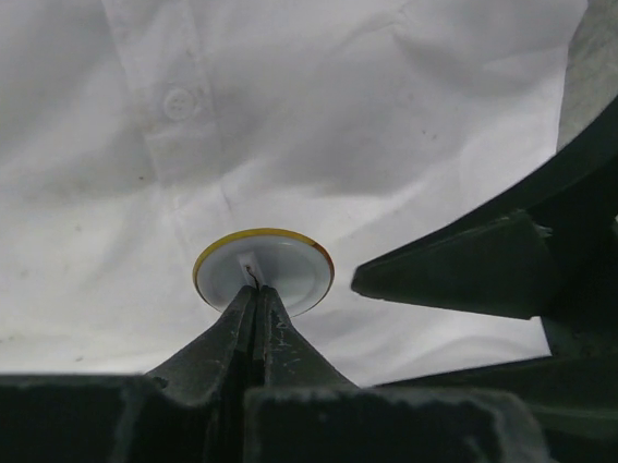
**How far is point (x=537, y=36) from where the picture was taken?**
25 cm

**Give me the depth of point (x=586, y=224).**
16 cm

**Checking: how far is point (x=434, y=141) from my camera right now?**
25 cm

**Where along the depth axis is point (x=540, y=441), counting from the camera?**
3 cm

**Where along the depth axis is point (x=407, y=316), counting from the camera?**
29 cm

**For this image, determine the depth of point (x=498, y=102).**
26 cm

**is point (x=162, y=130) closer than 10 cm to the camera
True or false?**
false

